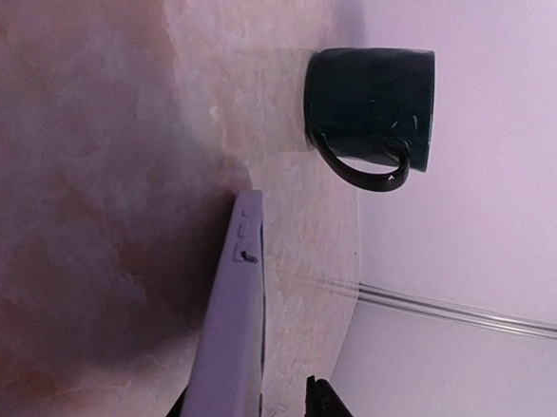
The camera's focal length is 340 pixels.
Specify the displacement of the fingertips to the green cup, resolved along the gripper's left-right, up-down and forward-back axes.
A. right: 0.07 m; down: 0.08 m; forward: 0.14 m
B. right: 0.07 m; up: 0.08 m; forward: 0.14 m
C. left: 0.07 m; up: 0.08 m; forward: 0.14 m
D. left: 0.07 m; down: 0.08 m; forward: 0.14 m
B

